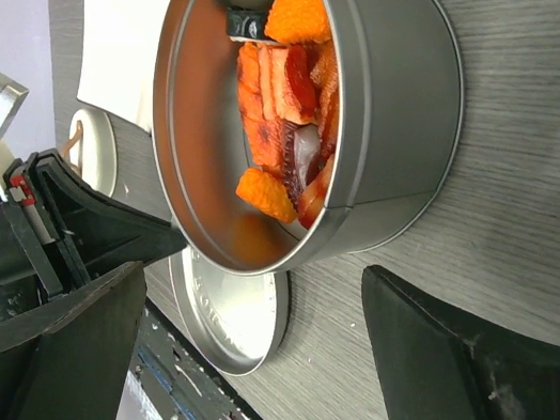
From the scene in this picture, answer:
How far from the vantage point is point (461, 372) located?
7.8 cm

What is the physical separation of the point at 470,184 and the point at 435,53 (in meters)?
0.05

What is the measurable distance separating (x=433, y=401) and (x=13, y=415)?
0.08 meters

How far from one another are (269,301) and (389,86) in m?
0.17

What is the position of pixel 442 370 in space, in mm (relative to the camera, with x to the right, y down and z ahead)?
(33, 32, 85)

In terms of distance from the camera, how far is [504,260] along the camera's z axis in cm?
15.3

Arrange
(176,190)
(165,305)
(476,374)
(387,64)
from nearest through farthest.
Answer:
(476,374) < (387,64) < (176,190) < (165,305)

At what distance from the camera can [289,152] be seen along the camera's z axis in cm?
20.1

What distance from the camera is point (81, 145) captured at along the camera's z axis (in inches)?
18.33

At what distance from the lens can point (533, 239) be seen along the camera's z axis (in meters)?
0.14

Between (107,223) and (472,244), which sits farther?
(107,223)

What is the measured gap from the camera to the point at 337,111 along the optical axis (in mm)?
172

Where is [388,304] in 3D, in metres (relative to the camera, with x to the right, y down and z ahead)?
(0.030, 0.027, 0.119)

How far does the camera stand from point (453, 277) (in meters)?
0.17

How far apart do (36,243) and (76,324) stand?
0.668ft

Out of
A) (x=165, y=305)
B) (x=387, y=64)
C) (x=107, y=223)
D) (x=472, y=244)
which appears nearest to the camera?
(x=387, y=64)

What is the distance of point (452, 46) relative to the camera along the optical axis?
0.16 m

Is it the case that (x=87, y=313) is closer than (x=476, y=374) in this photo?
No

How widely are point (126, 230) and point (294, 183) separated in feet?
0.54

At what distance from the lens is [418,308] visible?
100 mm

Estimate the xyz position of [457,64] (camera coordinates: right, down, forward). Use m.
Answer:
(0.066, -0.054, 0.160)

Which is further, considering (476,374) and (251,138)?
(251,138)

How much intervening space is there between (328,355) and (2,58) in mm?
691
